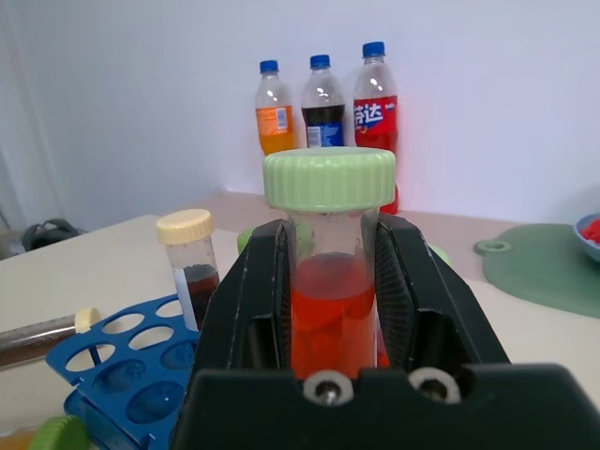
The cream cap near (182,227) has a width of 3.3 cm.
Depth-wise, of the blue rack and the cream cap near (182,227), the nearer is the blue rack.
